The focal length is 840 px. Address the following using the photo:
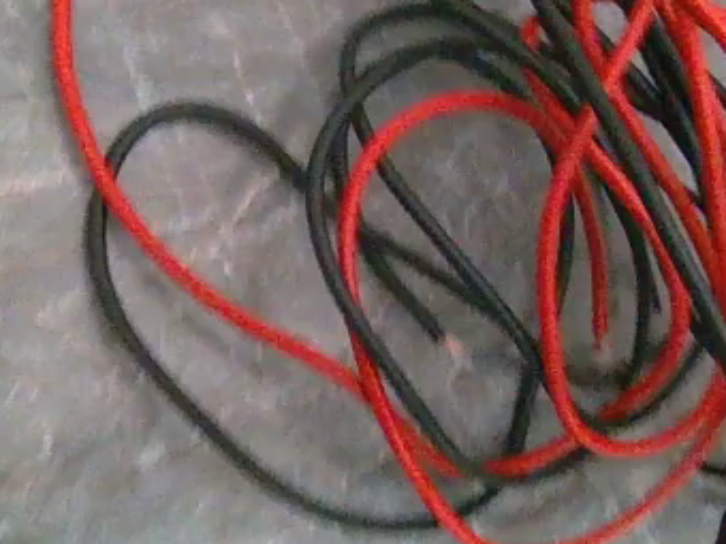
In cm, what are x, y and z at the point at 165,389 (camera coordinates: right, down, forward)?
(-3.5, 2.1, 14.8)

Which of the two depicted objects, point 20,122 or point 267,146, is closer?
point 20,122

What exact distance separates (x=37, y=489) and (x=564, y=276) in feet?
0.402

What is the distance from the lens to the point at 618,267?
0.210m

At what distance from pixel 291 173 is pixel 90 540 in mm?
76

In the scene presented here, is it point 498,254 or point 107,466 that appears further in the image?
point 498,254

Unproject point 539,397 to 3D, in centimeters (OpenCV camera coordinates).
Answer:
(4.0, 2.8, 19.4)

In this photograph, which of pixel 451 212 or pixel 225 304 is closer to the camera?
pixel 225 304

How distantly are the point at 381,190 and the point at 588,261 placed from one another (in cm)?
6.0

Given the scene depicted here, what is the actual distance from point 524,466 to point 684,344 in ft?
0.173

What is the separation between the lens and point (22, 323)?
0.138 meters

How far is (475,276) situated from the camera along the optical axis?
0.174m

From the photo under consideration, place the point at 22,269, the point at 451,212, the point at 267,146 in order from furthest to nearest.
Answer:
the point at 451,212 → the point at 267,146 → the point at 22,269

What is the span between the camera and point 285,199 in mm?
165

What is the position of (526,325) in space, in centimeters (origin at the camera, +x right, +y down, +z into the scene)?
(3.7, 1.2, 19.4)

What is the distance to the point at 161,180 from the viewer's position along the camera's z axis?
0.500 ft

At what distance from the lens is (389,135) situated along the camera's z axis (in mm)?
164

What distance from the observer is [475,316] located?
0.612 ft

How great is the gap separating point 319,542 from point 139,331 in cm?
5.4

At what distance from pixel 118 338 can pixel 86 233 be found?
0.019m

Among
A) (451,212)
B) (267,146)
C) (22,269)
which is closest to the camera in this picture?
(22,269)

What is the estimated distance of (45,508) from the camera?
13.8 centimetres

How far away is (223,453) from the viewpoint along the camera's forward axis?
0.154 meters
